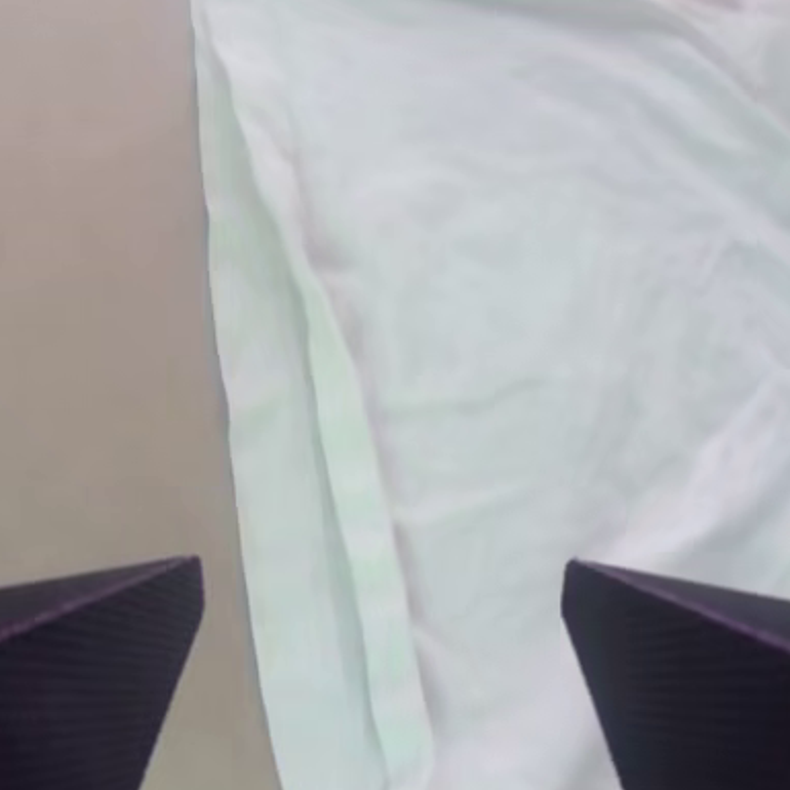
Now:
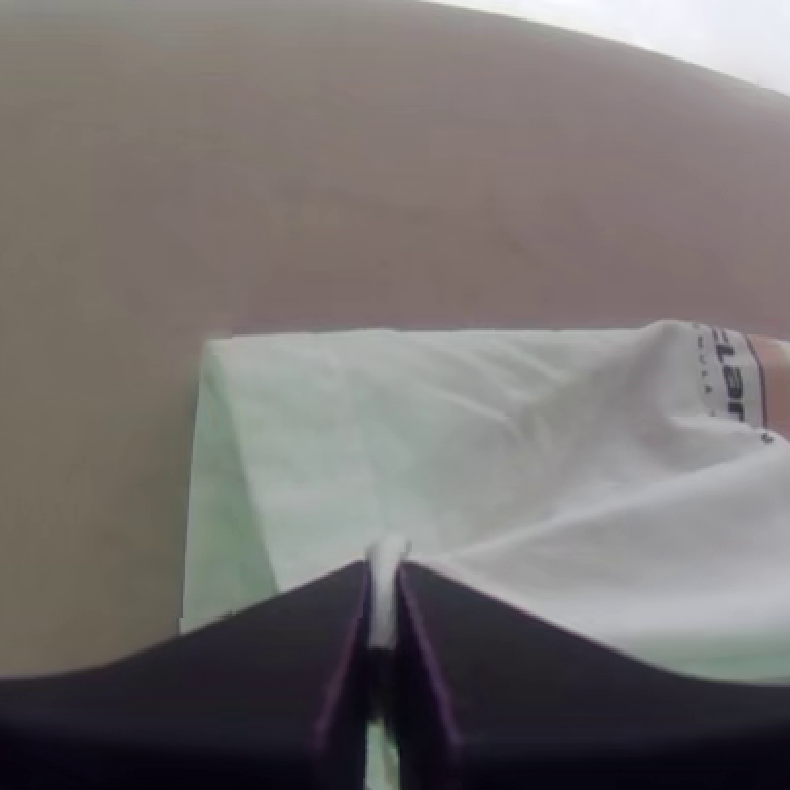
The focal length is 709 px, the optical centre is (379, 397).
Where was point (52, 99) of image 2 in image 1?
out of view
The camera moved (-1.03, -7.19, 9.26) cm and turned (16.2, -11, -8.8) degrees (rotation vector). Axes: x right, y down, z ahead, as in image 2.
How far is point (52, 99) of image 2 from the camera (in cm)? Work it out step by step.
Same point in image 1: out of view, so can't triangulate
Depth: about 23.2 cm
